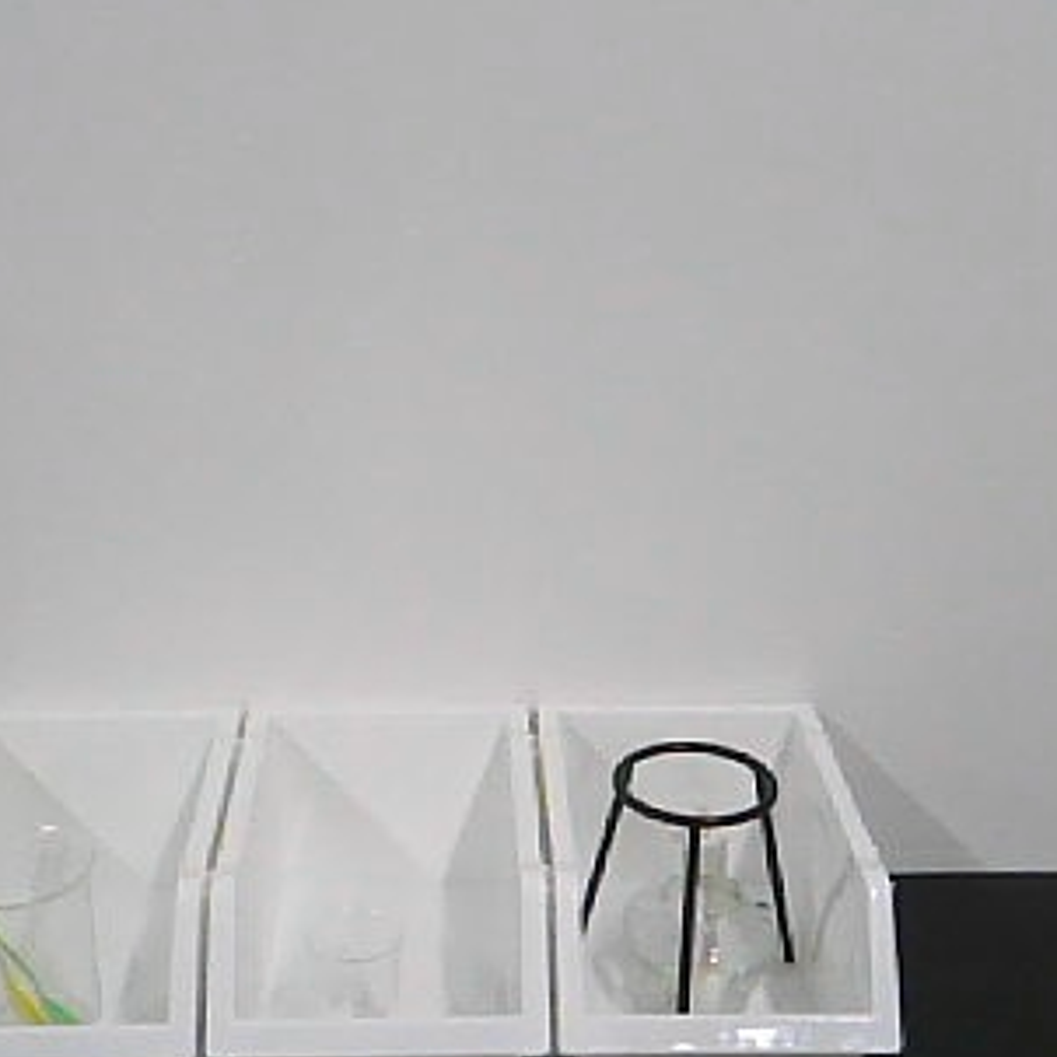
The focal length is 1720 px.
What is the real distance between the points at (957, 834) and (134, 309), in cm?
54.0
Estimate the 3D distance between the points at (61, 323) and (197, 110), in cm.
12.6
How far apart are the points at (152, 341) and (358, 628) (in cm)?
18.6
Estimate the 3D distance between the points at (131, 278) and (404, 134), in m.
0.153
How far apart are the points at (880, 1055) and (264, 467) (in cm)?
42.3
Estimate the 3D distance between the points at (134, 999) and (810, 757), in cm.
38.1
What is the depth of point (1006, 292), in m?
0.872
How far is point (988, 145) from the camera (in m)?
0.842
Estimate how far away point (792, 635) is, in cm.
94.0
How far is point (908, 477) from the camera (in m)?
0.906
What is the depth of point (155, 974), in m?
0.909
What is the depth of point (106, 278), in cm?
85.4
